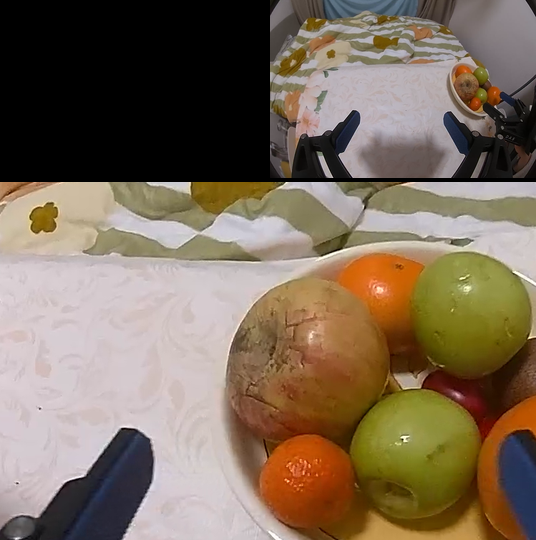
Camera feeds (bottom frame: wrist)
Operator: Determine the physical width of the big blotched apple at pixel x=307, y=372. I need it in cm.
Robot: Best guess: 6.7 cm.
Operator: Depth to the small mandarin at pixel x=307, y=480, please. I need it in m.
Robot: Estimated at 0.148 m.
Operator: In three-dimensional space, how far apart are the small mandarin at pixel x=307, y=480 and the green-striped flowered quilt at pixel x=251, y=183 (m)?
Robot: I'd say 0.613 m.
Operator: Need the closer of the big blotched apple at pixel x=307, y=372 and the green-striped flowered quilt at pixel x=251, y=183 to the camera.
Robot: The big blotched apple, it seems.
